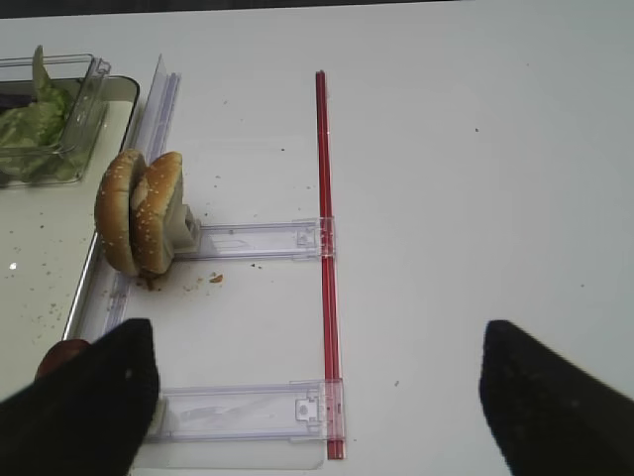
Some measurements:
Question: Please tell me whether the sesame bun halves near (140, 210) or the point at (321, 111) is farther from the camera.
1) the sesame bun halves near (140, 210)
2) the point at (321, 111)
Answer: 2

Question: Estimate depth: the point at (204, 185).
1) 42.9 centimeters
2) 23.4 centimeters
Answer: 1

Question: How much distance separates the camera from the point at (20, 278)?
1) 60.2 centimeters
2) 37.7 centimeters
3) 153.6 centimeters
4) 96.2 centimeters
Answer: 2

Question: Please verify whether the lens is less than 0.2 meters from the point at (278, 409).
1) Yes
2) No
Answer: 2

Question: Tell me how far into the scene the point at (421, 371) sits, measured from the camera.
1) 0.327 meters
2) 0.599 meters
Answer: 1

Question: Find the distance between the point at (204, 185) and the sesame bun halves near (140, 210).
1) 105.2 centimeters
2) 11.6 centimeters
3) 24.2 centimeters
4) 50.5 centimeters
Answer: 2

